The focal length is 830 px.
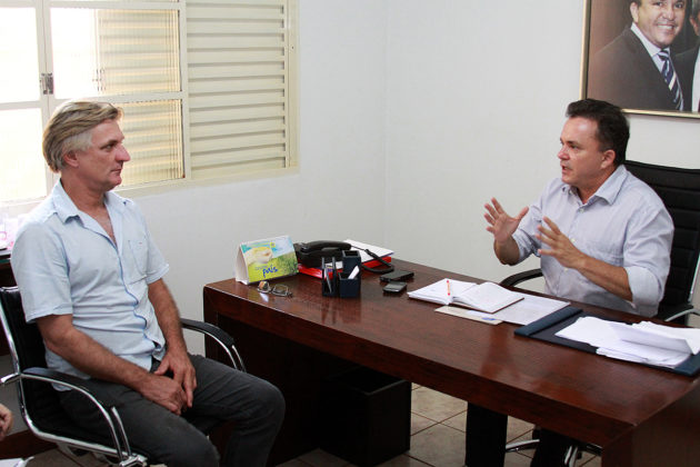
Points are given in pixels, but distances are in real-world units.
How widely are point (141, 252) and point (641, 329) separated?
4.97ft

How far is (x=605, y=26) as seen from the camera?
12.1 feet

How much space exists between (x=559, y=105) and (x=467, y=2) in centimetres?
76

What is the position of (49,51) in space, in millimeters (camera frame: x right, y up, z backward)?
(-1179, 713, -3248)

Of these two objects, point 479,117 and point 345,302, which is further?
point 479,117

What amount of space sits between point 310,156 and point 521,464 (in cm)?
195

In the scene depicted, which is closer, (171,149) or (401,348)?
(401,348)

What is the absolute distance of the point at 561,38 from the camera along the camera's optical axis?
3891 millimetres

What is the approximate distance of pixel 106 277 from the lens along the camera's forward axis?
2.47m

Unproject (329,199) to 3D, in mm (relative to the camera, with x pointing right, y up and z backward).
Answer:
(-111, 184, -4484)

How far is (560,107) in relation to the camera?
3.94 meters

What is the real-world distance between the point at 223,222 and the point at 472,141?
1367 mm

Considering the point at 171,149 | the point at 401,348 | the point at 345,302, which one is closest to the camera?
the point at 401,348

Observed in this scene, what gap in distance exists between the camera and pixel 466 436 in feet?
9.98

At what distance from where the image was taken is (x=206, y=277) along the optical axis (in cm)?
393

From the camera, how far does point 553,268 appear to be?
2.97 m

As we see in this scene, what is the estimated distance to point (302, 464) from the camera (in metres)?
3.20

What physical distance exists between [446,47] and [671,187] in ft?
5.70

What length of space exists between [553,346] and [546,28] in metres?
2.12

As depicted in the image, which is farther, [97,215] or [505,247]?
[505,247]

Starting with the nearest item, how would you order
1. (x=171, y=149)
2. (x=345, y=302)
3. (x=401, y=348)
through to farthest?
(x=401, y=348)
(x=345, y=302)
(x=171, y=149)

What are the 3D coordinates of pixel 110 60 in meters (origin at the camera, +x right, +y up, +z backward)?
(-1.00, 0.72, -3.47)

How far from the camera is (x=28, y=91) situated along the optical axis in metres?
3.23
